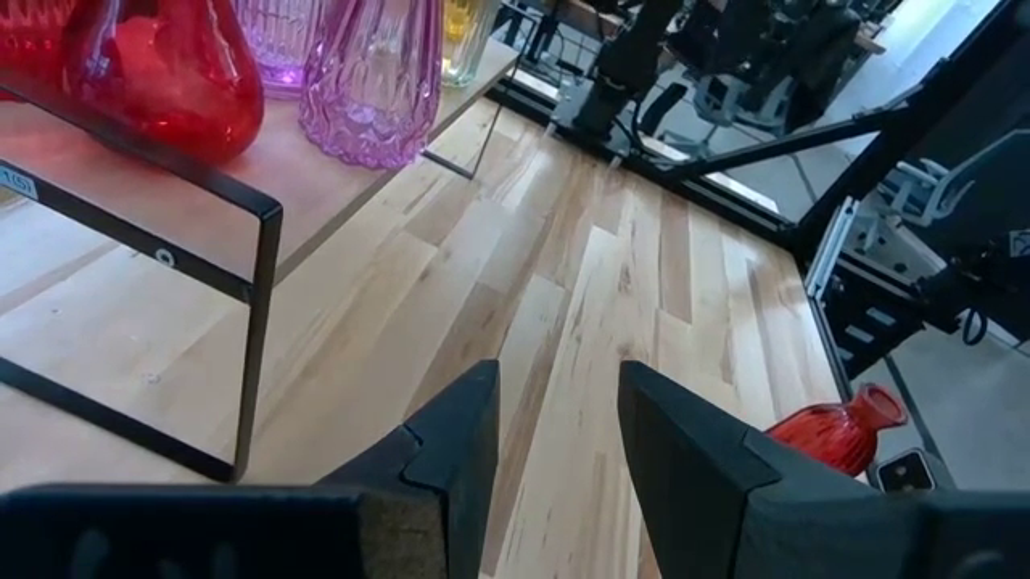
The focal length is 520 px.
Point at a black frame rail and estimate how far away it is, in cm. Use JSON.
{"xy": [248, 290], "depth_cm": 19.0}
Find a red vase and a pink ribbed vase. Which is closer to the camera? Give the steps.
Red vase: pixel (831, 431), depth ~ 39.5 cm
Pink ribbed vase: pixel (370, 98), depth ~ 26.4 cm
Comparison: 26.4 < 39.5
Closer: pink ribbed vase
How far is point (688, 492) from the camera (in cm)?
7.3
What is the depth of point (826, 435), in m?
0.396
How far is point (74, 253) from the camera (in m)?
0.331
